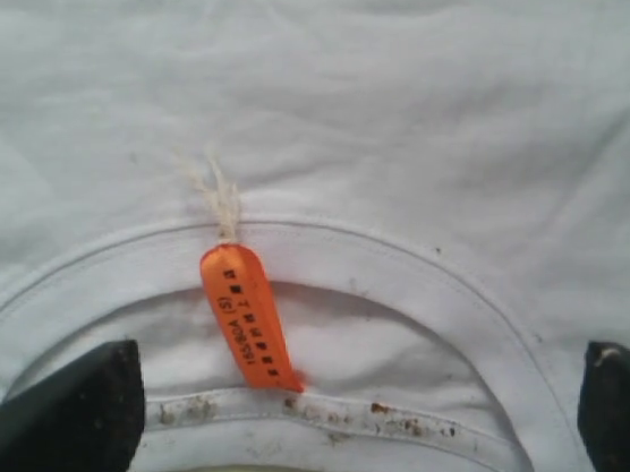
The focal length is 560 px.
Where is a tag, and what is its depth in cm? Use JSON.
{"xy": [238, 289], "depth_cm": 15.0}
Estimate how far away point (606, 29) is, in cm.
15.9
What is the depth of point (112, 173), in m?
0.16
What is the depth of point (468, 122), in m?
0.16
